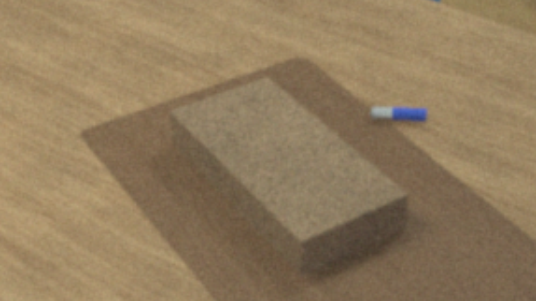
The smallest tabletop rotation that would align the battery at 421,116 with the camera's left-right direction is 4°.
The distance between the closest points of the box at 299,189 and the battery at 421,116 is 59 mm.
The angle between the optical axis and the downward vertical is 53°.
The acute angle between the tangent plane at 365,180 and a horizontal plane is 0°.
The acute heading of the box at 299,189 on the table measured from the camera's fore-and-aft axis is 32°.
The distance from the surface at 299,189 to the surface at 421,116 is 161 mm.
